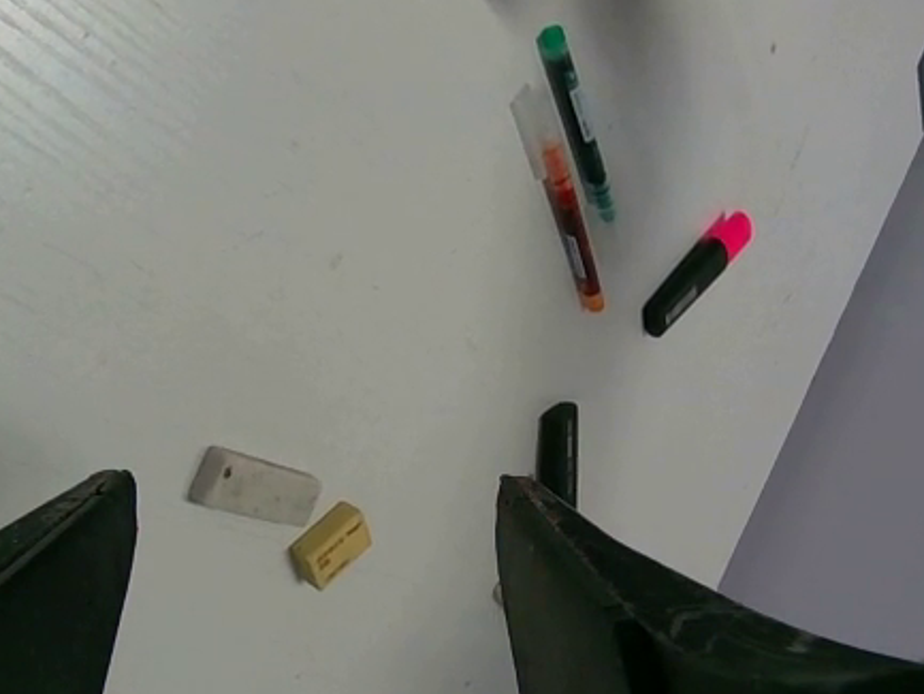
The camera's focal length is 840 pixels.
Between the grey eraser and the pink-capped highlighter, the lens is nearest to the grey eraser.
The real width of the grey eraser is roughly 2 cm.
Straight-line distance, the pink-capped highlighter at pixel column 726, row 240 to the grey eraser at pixel column 233, row 483: 38 cm.
